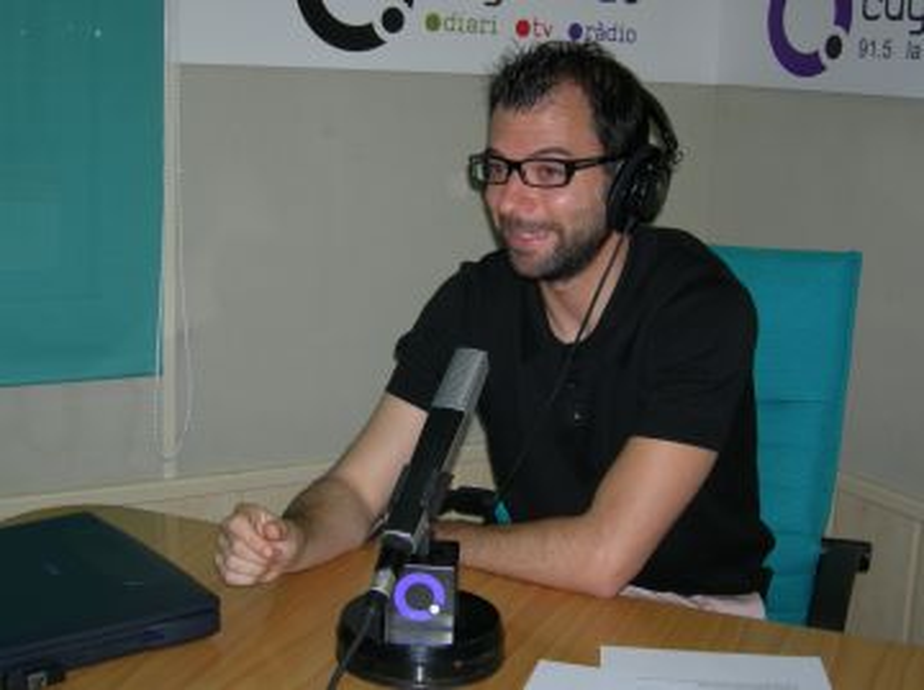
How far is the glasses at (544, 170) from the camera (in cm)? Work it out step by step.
Endpoints: (469, 157), (621, 160)
Physical size ≈ 16.8 cm
Size in pixels = √((621 − 469)² + (160 − 157)²) = 152 px
Focal length ≈ 1330 px
Distance = focal length × physical size ÷ size in pixels = 1330 × 16.8 ÷ 152 = 147.0 cm
